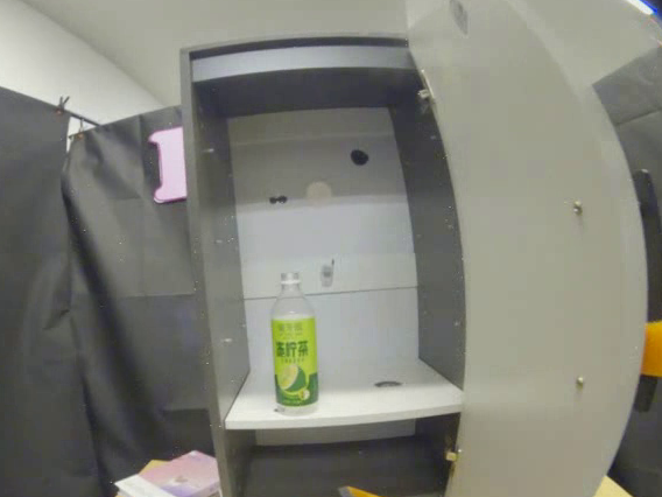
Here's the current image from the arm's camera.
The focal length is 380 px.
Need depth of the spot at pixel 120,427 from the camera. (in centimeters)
99.5 centimeters

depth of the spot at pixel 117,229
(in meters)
1.156 meters

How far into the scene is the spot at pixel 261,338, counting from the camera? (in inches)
31.0 inches

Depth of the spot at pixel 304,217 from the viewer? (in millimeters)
820 millimeters

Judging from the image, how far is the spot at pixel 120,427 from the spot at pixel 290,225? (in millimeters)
996 millimeters

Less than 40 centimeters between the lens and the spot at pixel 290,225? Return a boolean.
false

